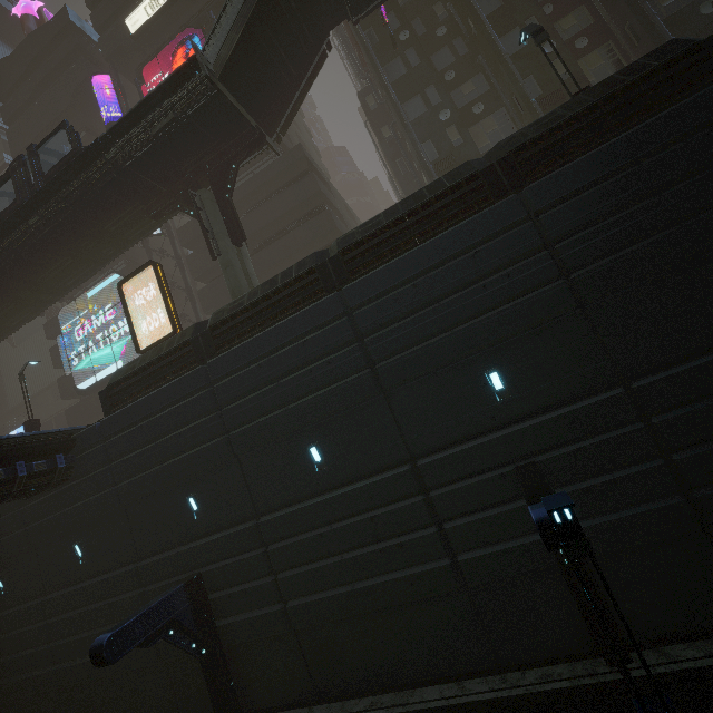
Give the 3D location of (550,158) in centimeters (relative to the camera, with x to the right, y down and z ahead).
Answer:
(563, -573, 1033)

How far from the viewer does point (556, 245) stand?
9.76 m

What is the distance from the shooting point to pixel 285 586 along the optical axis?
38.9 feet

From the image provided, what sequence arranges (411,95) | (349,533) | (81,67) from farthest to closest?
(81,67) > (411,95) > (349,533)

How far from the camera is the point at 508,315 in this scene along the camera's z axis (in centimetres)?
1001

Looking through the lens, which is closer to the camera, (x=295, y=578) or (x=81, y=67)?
(x=295, y=578)

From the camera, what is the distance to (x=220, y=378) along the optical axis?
1320 centimetres

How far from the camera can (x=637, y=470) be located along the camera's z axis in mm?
8852

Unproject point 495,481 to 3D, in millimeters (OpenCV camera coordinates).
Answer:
(3854, 3483, 9906)

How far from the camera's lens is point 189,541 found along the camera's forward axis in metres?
13.7

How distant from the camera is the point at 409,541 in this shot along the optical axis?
34.8ft

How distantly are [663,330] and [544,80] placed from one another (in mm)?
17598

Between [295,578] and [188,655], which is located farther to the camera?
[188,655]

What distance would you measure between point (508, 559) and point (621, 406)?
5.03 m

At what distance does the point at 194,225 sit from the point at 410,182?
16822mm

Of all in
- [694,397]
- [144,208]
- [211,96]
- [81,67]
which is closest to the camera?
[694,397]

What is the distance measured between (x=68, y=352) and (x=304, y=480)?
3076 centimetres

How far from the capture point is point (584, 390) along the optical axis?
31.2 ft

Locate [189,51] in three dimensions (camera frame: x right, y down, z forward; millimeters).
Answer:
(-12388, -22663, 26516)

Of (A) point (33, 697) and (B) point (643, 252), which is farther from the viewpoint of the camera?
(A) point (33, 697)

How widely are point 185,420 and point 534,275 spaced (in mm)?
12878

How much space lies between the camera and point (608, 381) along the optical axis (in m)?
9.33

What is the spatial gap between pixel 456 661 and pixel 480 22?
2996cm
